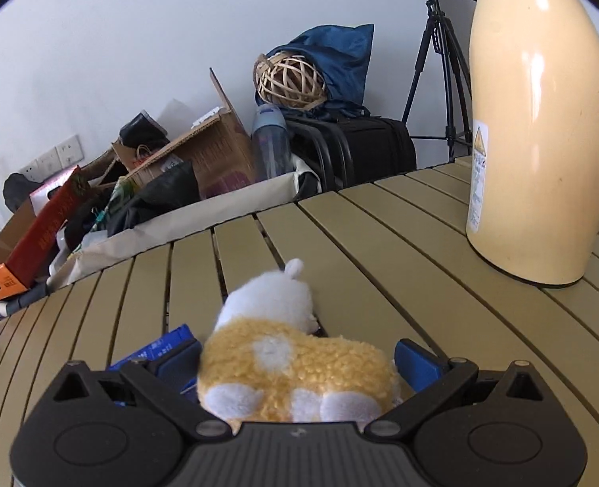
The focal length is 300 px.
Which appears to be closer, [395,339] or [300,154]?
[395,339]

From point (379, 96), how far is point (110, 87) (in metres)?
0.900

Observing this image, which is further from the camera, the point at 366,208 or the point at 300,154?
the point at 300,154

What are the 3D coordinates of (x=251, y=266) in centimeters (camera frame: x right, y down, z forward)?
(-4.8, 2.3, 29.3)

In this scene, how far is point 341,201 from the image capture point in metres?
0.385

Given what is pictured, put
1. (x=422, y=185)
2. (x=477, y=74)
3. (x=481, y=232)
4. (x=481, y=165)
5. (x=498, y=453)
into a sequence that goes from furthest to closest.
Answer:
(x=422, y=185)
(x=481, y=232)
(x=481, y=165)
(x=477, y=74)
(x=498, y=453)

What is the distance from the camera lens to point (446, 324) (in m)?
0.182

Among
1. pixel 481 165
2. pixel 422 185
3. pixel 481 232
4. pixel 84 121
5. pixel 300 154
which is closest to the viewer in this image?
pixel 481 165

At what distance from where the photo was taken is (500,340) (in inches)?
6.16

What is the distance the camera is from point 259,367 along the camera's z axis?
120 mm

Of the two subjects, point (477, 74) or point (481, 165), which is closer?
point (477, 74)

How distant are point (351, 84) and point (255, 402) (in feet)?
2.654

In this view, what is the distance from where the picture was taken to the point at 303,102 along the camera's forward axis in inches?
29.45

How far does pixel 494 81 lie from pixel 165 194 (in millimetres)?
429

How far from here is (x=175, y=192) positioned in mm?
419

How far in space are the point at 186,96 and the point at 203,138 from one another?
416 millimetres

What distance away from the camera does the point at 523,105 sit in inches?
5.65

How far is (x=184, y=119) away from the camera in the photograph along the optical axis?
2.311 feet

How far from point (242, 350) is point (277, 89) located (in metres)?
0.773

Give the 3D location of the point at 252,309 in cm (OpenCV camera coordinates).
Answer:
(-2.6, 3.6, 15.8)

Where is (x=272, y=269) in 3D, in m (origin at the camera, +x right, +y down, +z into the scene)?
(-0.026, 0.025, 0.281)

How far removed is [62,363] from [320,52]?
2.812ft

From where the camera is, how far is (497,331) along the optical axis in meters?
0.164
